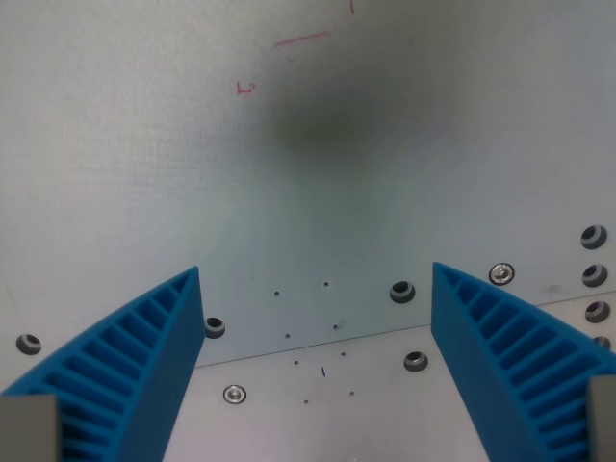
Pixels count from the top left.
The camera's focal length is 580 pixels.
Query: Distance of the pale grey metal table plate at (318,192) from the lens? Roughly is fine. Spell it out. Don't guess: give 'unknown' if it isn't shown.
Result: thirteen inches
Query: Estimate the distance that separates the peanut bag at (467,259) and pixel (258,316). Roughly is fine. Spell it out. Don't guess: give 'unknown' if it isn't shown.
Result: unknown
